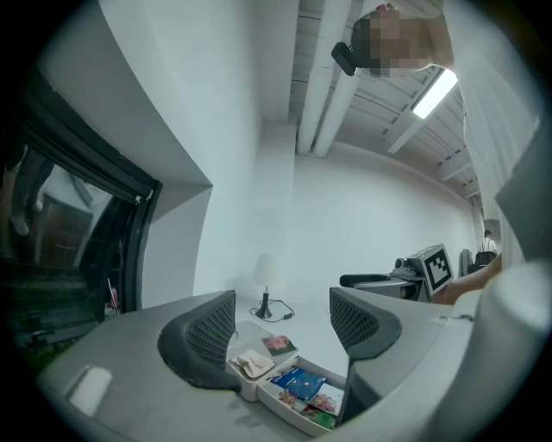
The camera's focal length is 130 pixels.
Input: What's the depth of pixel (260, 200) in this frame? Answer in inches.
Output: 44.2 in
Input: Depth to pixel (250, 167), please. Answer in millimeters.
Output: 1043 mm
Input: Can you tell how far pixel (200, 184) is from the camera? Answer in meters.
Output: 0.471 m
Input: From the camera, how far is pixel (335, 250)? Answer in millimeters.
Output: 1172 mm
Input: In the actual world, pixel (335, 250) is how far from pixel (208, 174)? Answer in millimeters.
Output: 1184 mm
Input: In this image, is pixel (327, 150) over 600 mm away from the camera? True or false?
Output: True
